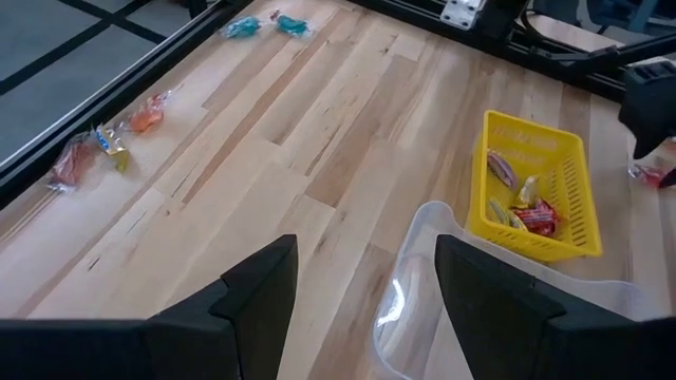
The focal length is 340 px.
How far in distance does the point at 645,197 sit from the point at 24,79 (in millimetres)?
2110

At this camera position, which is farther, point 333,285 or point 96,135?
point 96,135

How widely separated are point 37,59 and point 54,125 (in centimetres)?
169.9

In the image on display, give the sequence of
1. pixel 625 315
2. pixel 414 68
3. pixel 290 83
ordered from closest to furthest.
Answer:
pixel 625 315 → pixel 290 83 → pixel 414 68

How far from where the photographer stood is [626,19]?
5.157 feet

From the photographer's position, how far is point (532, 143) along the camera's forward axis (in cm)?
39.5

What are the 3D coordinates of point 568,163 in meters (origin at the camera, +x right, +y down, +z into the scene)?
(0.255, -0.033, 0.378)

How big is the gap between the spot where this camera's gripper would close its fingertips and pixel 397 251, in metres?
0.241

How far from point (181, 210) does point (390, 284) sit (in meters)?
0.215

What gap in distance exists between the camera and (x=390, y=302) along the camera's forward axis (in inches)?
12.35

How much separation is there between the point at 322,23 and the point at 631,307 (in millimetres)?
530

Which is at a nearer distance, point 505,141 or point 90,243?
point 90,243

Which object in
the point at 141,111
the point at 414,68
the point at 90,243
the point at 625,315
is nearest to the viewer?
the point at 90,243

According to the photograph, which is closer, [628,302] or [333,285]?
[333,285]

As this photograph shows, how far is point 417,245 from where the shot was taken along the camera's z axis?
0.349 meters

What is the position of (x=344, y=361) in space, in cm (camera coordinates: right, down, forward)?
(0.4, 14.0, 28.3)

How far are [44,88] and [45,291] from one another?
1.665 metres

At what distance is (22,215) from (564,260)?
0.535 m

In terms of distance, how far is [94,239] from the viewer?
310 millimetres

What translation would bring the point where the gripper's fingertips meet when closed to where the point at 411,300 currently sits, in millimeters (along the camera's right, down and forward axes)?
(56, 81, 208)

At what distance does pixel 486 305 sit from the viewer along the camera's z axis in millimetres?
77

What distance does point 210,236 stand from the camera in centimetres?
32.6

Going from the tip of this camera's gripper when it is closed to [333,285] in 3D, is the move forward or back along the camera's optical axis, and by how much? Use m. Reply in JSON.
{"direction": "forward", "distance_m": 0.206}

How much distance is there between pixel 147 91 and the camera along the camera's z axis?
407mm

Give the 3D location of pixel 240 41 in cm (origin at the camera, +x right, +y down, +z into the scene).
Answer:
(-14.1, -21.3, 47.9)

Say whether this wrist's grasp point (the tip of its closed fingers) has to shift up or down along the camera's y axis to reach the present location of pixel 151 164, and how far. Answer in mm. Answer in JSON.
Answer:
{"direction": "up", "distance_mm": 49}

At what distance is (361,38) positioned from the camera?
1.712 feet
